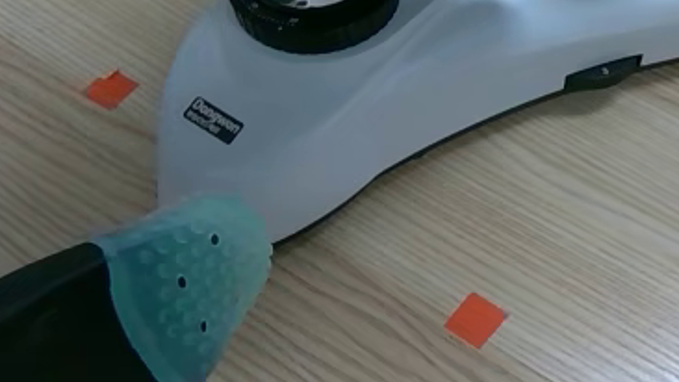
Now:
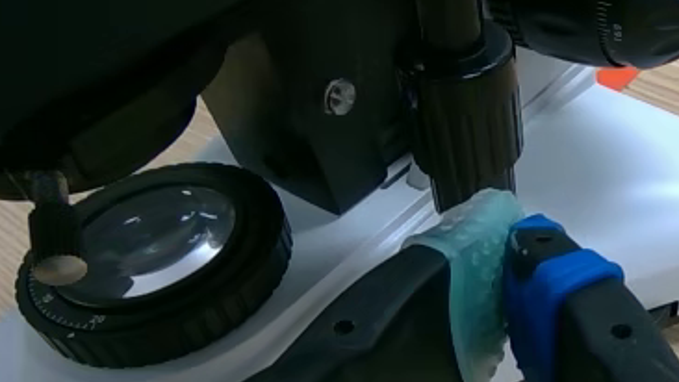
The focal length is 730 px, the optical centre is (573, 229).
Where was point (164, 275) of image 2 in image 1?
out of view
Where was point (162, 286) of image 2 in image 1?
[322, 5]
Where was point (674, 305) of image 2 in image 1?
[638, 57]
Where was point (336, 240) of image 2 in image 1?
out of view
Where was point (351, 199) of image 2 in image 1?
out of view
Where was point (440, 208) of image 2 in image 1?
out of view
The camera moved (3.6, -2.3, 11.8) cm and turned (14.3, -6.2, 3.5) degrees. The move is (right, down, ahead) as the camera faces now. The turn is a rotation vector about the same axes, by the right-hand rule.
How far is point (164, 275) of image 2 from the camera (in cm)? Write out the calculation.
Match in image 1: out of view, so can't triangulate
Depth ~ 17.9 cm
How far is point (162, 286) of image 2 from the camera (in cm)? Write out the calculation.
Match in image 1: (322, 5)
Lens distortion: small
Corrected for the turn = (322, 5) rotated by (-14.3, 6.2, -3.5) degrees = (409, 210)
Parallax in x = 409 - 162 = 247 px
Pixels from centre = 409 - 573 = -164 px
Depth = (focal length * move right - pixels from centre * move ahead) / parallax = (730 * 3.6 - (-164) * 11.8) / 247 = (2628 - (-1935.2)) / 247 = 4563.2 / 247 = 18.5 cm
